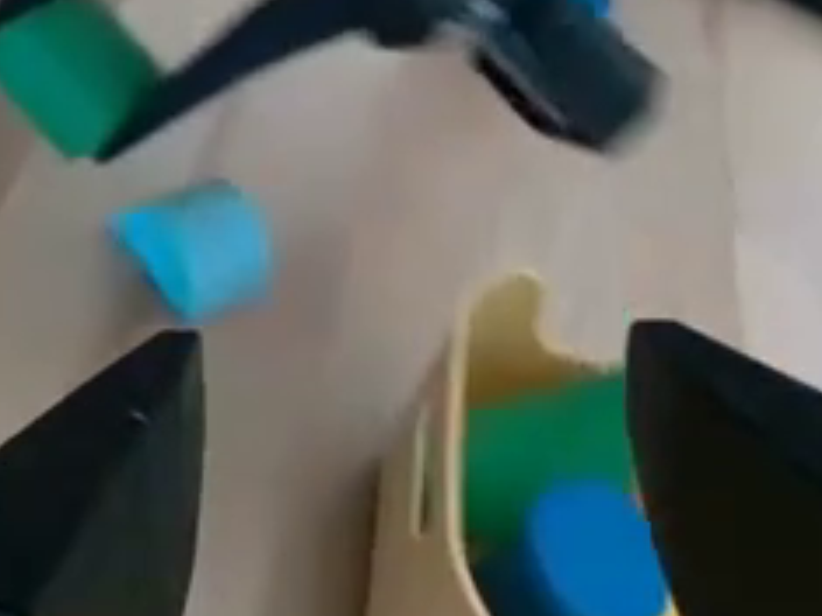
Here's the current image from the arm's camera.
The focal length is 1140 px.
(1) From this photo, how wide is the green block located at (64, 61)? Measure in inches. Just the number.
Solution: 1.2
(2) Camera-to-green block located at (64, 61) range? Measure in inches. Just the number.
Solution: 9.3
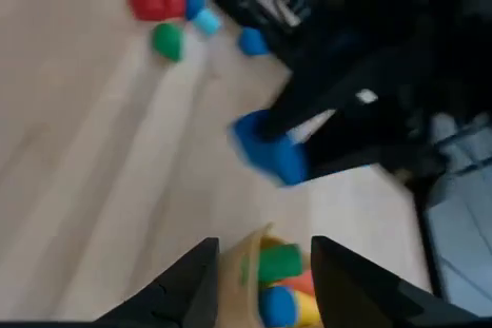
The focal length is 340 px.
(3) From this photo, how wide is the blue half-round block located at (279, 315)? Measure in inches. Just the number.
Solution: 1.1
(4) Camera-to-blue half-round block located at (279, 315) range? Measure in inches. Just the number.
Solution: 9.9
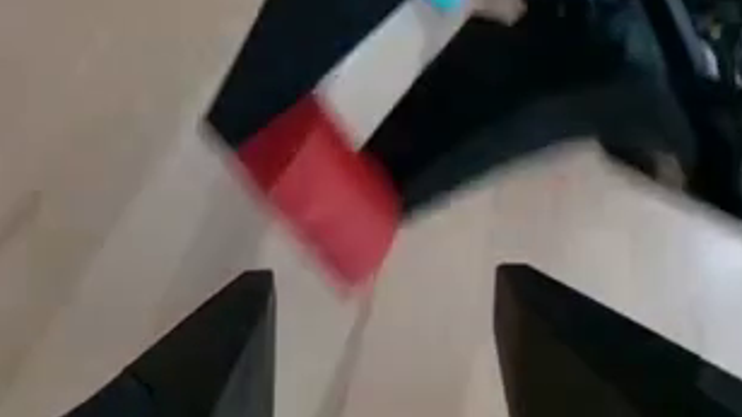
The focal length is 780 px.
(5) From this photo, how wide is the red block located at (326, 186)? Measure in inches. Just the number.
Solution: 1.3
(6) Camera-to-red block located at (326, 186) range? Measure in inches. Just the number.
Solution: 5.6
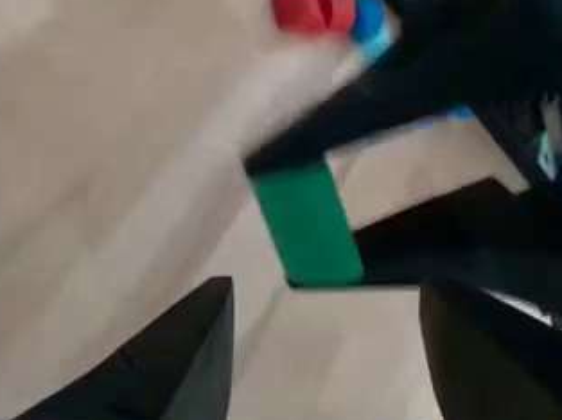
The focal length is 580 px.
(7) Camera-to-green block located at (298, 196) range? Measure in inches. Just the number.
Solution: 6.0
